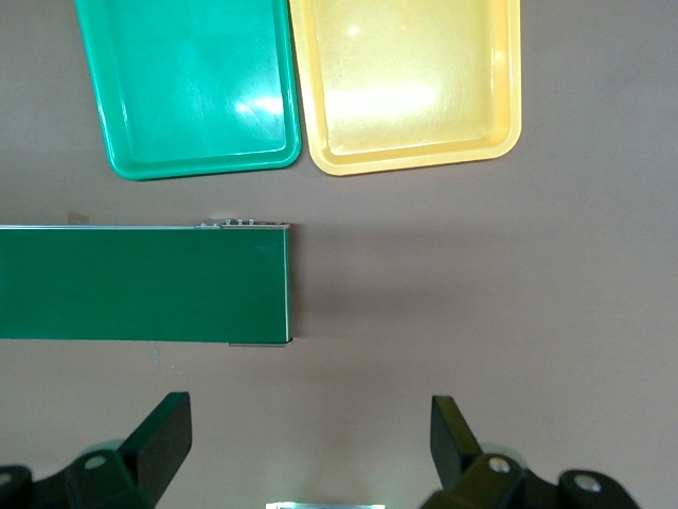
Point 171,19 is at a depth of 20.0 inches.
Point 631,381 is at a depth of 23.9 inches.
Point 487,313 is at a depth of 23.1 inches.
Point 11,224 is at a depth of 22.6 inches.
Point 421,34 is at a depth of 19.9 inches.
